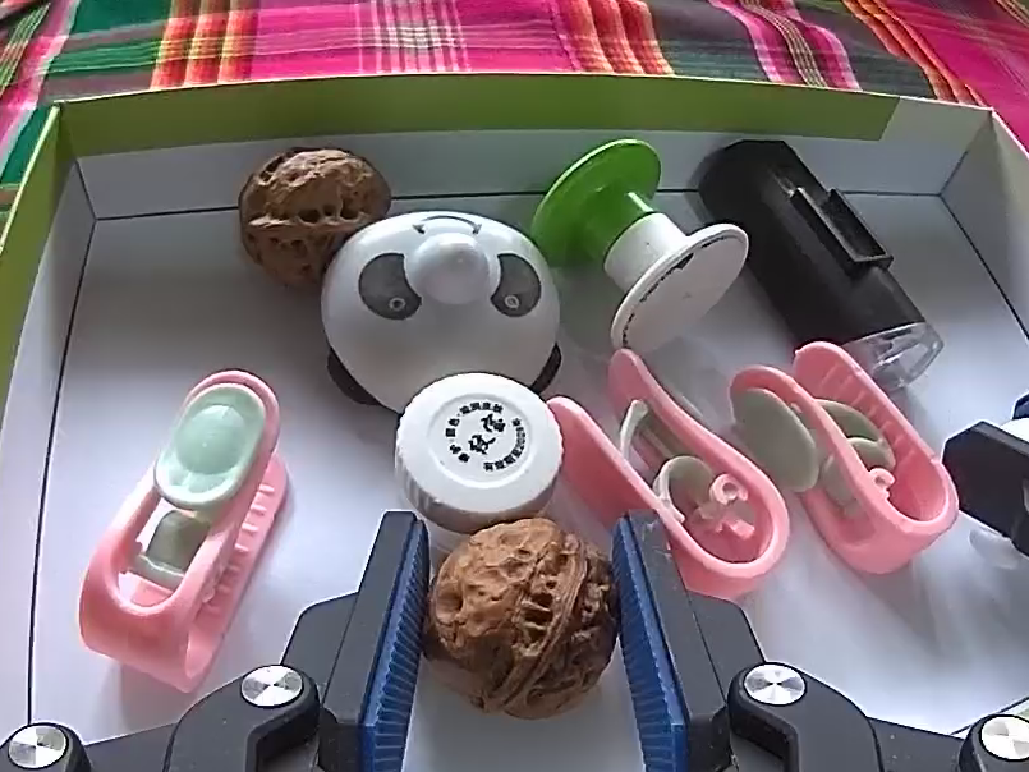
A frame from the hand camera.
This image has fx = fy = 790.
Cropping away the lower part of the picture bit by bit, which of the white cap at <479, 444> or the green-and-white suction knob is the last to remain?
the green-and-white suction knob
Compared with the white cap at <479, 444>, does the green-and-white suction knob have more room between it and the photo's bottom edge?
yes
